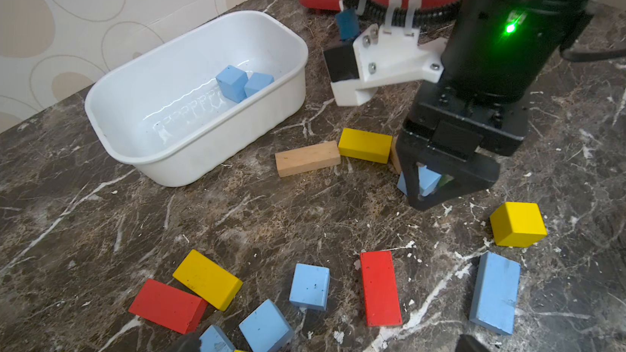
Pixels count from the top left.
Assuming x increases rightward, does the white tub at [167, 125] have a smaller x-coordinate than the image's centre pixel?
Yes
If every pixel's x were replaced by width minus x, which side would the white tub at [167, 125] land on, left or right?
Right
